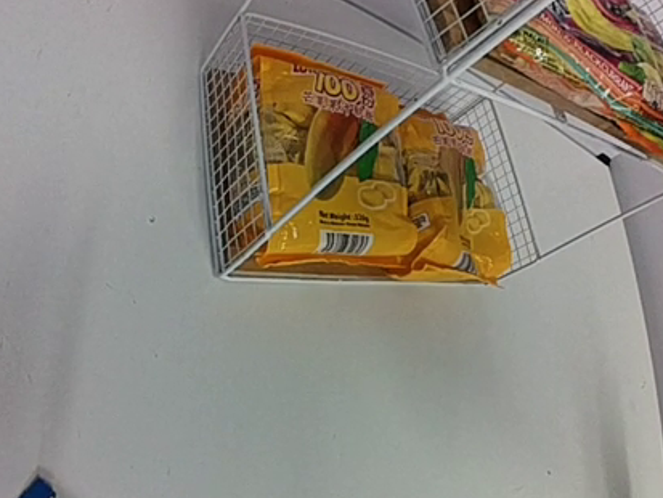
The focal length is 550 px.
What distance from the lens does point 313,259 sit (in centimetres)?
37.8

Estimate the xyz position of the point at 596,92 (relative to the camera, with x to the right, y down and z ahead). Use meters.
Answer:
(0.135, -0.083, 0.252)

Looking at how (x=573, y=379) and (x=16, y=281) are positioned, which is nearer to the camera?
(x=16, y=281)

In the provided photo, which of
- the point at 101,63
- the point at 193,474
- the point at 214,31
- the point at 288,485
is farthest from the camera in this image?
the point at 214,31

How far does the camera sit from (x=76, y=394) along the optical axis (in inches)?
12.13

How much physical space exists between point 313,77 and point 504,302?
0.327 m

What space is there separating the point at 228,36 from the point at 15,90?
0.178 metres

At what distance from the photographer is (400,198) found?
0.428m

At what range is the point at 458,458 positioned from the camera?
0.455 m

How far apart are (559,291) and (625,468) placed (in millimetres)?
256

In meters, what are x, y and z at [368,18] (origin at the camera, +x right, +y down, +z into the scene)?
(0.044, -0.290, 0.647)

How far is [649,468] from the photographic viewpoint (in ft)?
2.107

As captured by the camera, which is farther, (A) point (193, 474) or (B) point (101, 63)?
(B) point (101, 63)

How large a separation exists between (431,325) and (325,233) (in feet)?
0.584

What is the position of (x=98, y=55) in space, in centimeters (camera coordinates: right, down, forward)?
(-19.4, -16.3, 41.0)

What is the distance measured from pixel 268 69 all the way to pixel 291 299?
0.177 metres

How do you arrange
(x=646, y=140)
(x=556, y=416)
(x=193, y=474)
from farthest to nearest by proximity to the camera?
1. (x=556, y=416)
2. (x=193, y=474)
3. (x=646, y=140)

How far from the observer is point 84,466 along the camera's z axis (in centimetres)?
29.2

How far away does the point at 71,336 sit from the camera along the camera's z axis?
320mm

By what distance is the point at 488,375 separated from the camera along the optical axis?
20.43 inches

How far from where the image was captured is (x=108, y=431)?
1.016ft

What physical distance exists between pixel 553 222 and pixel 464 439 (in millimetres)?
368
